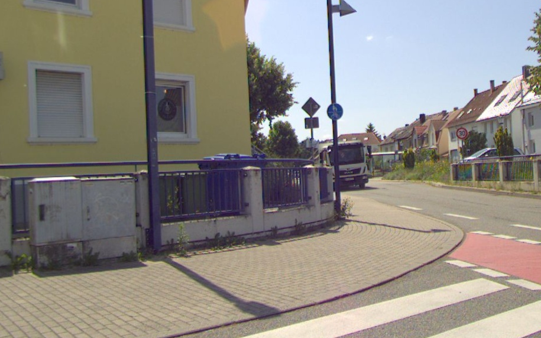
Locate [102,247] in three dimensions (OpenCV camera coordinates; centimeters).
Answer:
(-238, 108, 856)

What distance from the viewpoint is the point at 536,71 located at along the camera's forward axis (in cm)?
2020

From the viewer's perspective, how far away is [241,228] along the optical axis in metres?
10.5

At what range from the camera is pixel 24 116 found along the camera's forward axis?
13.7 metres

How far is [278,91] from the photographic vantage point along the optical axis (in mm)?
46193

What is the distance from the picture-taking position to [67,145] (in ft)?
46.9

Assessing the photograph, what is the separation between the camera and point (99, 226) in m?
8.51

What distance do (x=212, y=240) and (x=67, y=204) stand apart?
2541mm

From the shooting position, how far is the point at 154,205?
921 centimetres

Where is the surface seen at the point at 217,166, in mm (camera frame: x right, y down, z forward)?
(-923, -44, 10451)

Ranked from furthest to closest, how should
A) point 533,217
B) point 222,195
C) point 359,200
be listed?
point 359,200
point 533,217
point 222,195

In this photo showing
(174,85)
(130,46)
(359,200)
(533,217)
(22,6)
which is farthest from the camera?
(174,85)

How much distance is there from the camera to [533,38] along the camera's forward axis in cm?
2138

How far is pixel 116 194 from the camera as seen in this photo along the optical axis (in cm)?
867

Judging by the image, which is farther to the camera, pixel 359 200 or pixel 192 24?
pixel 359 200

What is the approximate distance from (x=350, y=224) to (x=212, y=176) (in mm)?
3108

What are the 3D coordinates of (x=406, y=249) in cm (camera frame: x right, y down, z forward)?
(203, 115, 856)

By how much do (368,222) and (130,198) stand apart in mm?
5367

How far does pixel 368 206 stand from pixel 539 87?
970cm

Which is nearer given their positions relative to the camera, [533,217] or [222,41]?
[533,217]

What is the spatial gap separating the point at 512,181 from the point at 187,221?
16.7 meters

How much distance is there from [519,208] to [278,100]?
32.0 m

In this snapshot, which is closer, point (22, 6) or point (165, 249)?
point (165, 249)
